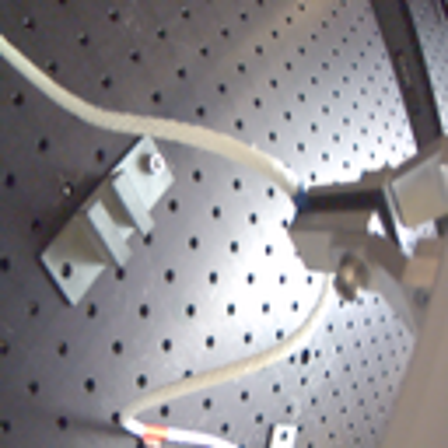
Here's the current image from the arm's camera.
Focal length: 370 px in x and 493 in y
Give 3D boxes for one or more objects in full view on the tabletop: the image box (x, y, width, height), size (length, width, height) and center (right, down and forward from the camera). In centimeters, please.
- gray metal bracket: [42, 136, 133, 168], [8.8, 3.2, 2.9], [-6.2, -0.3, 20.3] cm

